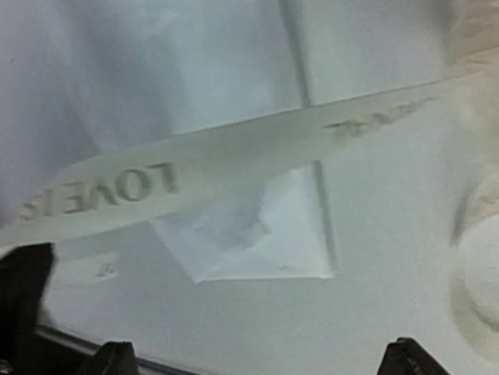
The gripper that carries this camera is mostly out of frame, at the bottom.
Operator: In end-effector terms, how much left/right and up/down until the tool tip points at the ribbon at pixel 240,156?
[A] 0.7 cm to the left / 2.0 cm down
[B] 0.7 cm to the left / 2.0 cm up
Robot: B
Operator: How far forward, along the gripper's axis, is the ribbon at pixel 240,156 from the tips of the jaws?
[A] 5.6 cm
[B] 12.1 cm
Robot: A
